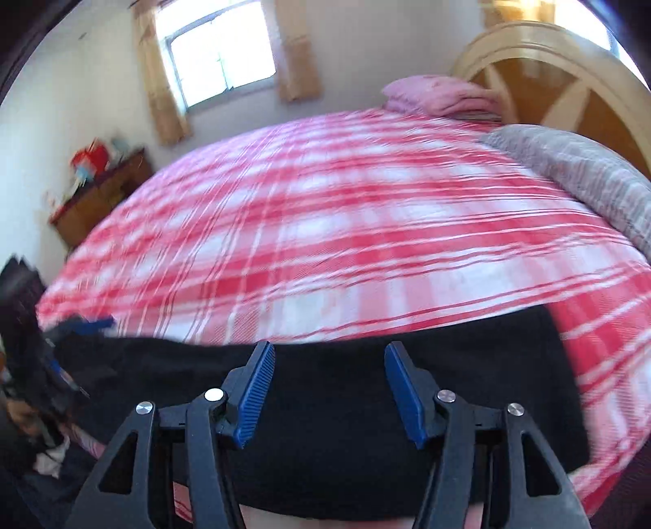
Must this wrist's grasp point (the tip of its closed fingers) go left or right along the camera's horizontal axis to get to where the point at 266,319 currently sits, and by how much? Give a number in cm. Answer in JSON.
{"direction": "left", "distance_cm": 6.1}

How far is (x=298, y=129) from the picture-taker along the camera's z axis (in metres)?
1.02

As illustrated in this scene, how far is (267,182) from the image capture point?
0.54 meters

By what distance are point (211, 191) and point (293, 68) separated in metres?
1.77

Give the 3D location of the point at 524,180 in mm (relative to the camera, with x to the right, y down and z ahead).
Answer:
(420, -208, 382)

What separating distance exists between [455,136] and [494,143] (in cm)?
14.3

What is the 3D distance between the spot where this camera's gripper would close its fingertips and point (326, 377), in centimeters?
3.9

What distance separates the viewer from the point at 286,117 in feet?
6.40

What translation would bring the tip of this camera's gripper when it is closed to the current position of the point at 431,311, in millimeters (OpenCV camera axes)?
(86, -8, 67)

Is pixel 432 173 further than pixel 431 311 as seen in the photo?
Yes

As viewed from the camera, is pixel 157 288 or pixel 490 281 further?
pixel 157 288

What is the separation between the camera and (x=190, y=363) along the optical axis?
0.629 ft

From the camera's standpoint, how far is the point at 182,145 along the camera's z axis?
79.04 inches

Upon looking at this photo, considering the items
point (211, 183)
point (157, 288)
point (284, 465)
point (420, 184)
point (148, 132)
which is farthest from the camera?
point (148, 132)

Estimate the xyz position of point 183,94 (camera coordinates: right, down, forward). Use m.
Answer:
(-1.443, -1.826, 1.660)

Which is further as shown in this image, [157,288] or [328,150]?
[328,150]

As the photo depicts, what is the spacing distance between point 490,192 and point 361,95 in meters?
1.98

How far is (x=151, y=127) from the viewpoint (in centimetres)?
179.1

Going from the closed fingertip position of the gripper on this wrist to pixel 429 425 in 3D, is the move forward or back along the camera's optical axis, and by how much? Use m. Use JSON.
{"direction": "back", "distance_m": 0.070}

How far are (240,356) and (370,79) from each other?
2329 millimetres

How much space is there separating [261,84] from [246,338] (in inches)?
95.18

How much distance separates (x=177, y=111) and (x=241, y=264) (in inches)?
99.16

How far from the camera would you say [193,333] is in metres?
0.23

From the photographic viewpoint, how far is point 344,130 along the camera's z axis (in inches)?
32.95

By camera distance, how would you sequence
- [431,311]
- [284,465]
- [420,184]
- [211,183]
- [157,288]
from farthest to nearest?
[211,183] → [420,184] → [157,288] → [431,311] → [284,465]

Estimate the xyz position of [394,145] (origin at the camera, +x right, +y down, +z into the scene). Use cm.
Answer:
(18.5, -36.7, 60.9)

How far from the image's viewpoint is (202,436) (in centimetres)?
5.2
